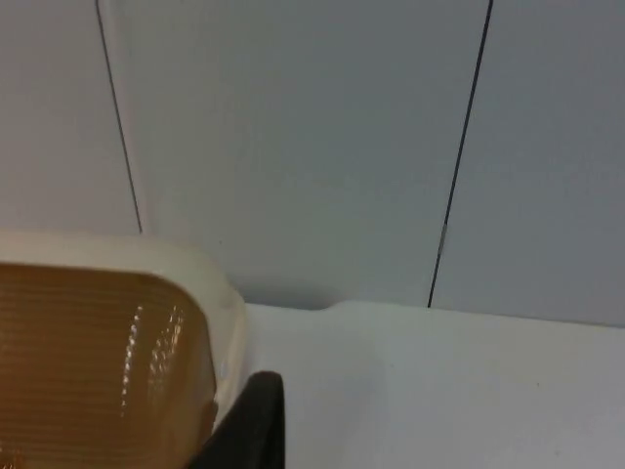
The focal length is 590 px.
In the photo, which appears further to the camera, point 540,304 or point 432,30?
point 540,304

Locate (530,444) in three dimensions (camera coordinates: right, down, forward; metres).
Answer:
(0.239, 0.211, 0.655)

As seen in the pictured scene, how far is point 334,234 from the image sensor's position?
0.760 metres

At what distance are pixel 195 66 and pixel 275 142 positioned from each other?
0.118 m

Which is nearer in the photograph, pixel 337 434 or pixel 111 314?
pixel 111 314

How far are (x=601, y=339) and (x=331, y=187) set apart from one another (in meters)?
0.406

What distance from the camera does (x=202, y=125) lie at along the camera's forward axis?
0.684m

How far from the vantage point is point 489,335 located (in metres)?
0.782

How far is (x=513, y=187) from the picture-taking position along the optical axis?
2.220 feet

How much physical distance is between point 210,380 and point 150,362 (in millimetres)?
69

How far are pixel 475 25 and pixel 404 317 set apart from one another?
38.5 cm

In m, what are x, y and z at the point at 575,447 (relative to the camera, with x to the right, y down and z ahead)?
(0.287, 0.214, 0.652)

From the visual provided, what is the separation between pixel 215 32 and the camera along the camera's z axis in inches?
24.05

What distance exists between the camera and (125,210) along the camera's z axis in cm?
78.7

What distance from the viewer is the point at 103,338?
1.549 ft

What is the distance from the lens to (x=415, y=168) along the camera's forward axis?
0.679 meters

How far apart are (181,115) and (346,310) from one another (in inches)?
13.13

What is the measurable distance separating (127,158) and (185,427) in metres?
0.375

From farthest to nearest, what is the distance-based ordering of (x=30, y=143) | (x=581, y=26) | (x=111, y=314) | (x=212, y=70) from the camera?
(x=30, y=143) > (x=212, y=70) > (x=581, y=26) > (x=111, y=314)

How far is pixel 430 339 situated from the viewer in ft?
2.538

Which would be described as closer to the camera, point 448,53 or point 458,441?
point 448,53

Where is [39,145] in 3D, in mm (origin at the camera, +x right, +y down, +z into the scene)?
(-334, -131, 739)

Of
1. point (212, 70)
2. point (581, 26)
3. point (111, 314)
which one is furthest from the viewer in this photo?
point (212, 70)
